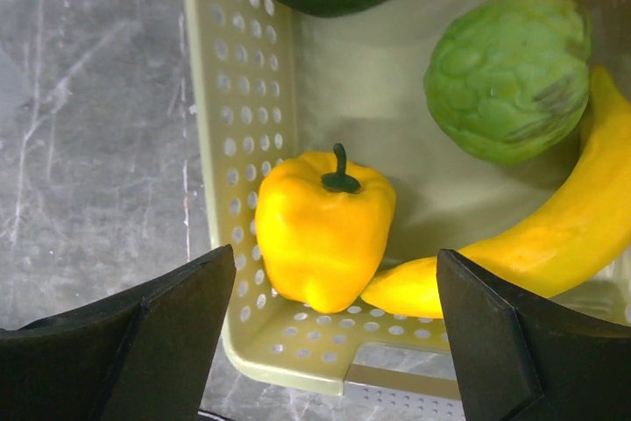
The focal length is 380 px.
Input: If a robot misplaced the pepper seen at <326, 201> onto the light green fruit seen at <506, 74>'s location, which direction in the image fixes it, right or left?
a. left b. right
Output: a
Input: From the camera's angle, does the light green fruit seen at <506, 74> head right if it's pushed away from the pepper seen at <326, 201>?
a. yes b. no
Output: a
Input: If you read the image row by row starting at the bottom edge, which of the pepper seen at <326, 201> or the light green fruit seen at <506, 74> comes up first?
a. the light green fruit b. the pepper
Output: b
